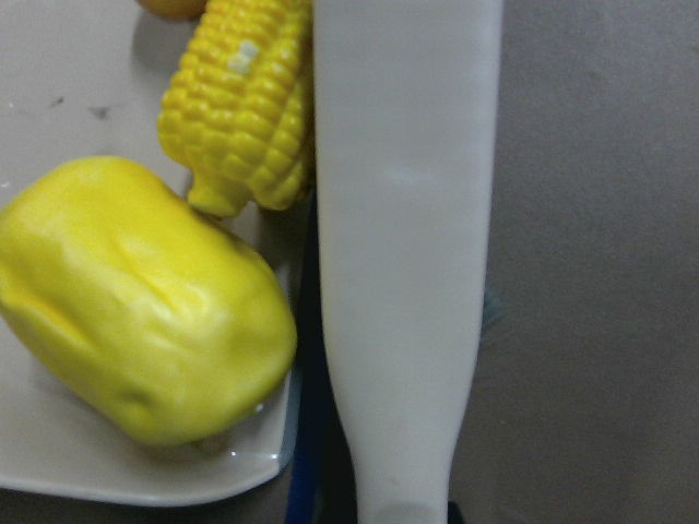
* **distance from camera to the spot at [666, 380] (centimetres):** 15.3
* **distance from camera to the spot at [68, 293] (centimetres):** 12.4
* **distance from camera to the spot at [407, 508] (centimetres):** 12.0
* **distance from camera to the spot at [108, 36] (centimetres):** 19.5
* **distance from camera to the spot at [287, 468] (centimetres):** 17.2
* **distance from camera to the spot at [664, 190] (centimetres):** 15.6
